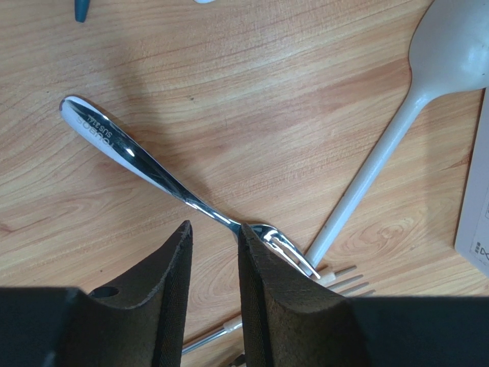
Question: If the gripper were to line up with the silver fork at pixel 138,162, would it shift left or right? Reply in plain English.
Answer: Left for the silver fork at pixel 138,162.

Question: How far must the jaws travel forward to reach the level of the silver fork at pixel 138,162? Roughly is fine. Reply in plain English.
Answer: Close to 1 inch.

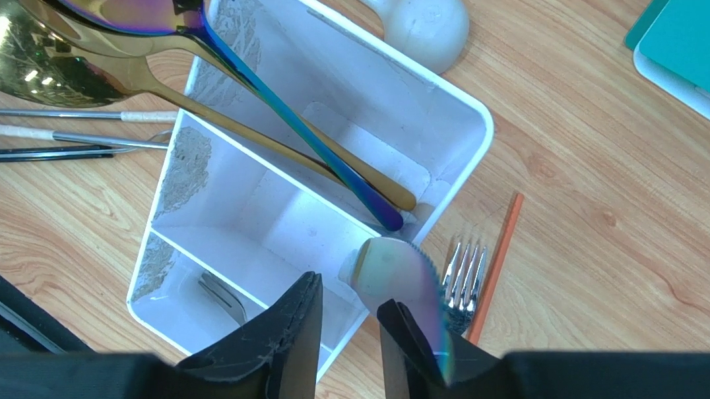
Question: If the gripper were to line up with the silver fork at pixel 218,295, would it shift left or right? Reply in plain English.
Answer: Left for the silver fork at pixel 218,295.

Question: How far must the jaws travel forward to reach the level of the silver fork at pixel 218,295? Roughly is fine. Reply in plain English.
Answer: Close to 2 inches.

